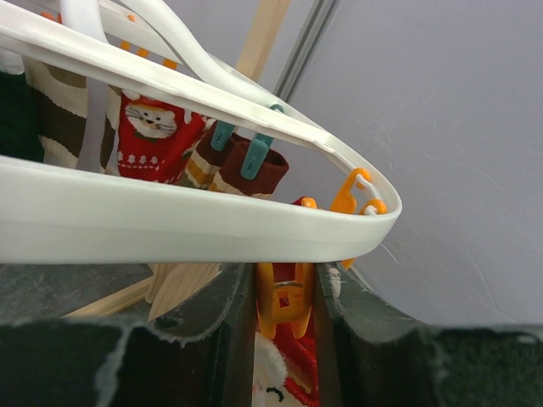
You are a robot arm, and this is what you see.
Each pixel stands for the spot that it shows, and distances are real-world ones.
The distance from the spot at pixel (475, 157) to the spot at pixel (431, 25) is 20.4 centimeters.
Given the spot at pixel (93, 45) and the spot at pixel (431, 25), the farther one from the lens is the spot at pixel (431, 25).
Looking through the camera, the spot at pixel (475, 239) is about 52.9 centimeters away.
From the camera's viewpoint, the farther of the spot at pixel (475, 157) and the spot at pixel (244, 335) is the spot at pixel (475, 157).
